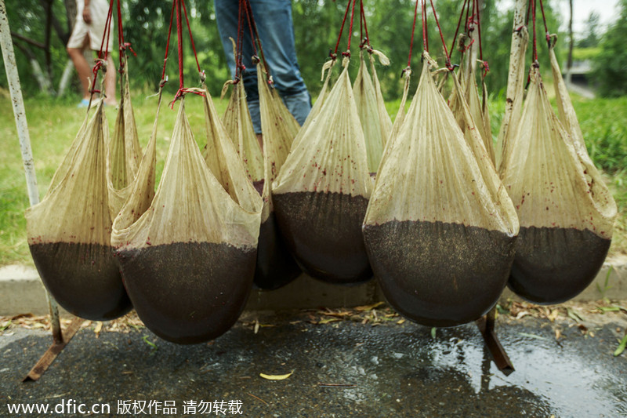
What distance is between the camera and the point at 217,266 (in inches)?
56.6

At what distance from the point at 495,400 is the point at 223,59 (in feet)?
20.1

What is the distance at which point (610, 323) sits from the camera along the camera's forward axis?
2.18m

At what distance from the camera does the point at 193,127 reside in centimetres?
377

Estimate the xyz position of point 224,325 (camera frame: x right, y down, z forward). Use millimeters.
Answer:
(-288, 375, 1550)

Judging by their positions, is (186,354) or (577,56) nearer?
(186,354)

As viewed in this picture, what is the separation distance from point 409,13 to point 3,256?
8519mm

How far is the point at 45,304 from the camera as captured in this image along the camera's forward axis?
2.25 metres

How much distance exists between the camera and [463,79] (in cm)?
173

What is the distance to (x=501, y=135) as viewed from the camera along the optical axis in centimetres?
178

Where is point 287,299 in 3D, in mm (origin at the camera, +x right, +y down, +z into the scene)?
(-127, 439, 2316)

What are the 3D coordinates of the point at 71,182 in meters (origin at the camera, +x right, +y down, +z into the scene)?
(-0.79, -0.09, 1.56)

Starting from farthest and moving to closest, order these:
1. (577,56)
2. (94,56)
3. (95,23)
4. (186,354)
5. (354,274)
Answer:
1. (577,56)
2. (94,56)
3. (95,23)
4. (186,354)
5. (354,274)

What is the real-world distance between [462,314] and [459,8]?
8.25 m

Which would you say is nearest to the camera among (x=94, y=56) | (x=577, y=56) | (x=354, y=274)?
(x=354, y=274)

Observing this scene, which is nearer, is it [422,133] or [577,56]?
[422,133]

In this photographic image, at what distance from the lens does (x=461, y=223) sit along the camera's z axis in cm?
139

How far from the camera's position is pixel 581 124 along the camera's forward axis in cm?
391

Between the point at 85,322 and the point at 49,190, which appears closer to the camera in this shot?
the point at 49,190

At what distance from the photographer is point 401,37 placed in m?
8.79

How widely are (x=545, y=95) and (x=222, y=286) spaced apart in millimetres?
1195

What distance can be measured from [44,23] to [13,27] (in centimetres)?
173

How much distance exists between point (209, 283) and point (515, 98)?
1217mm
